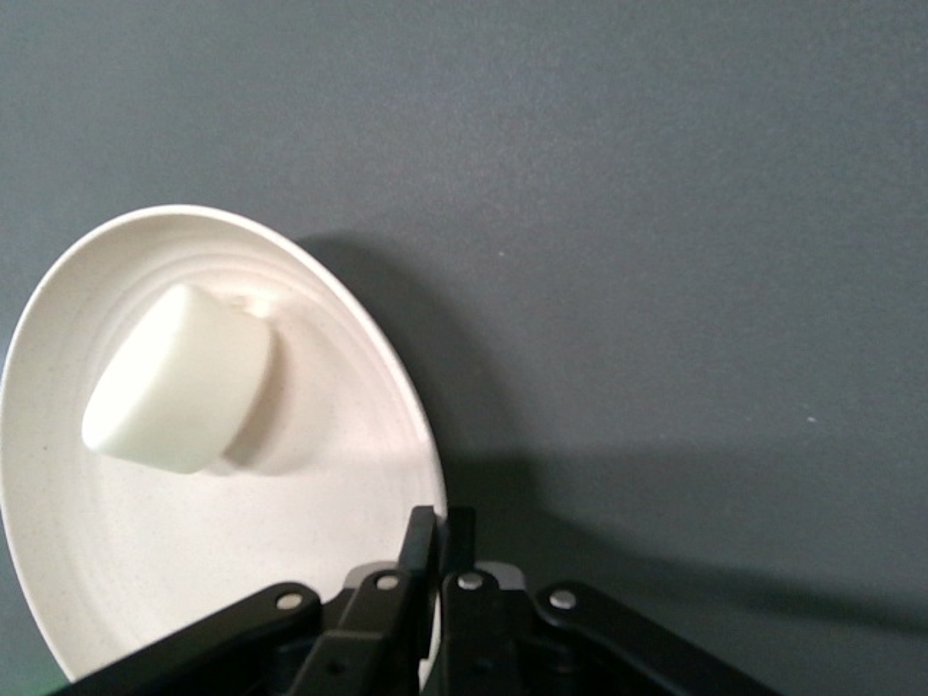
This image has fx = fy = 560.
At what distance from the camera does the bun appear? 162 mm.
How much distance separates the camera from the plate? 211 mm.
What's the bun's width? 42 mm.
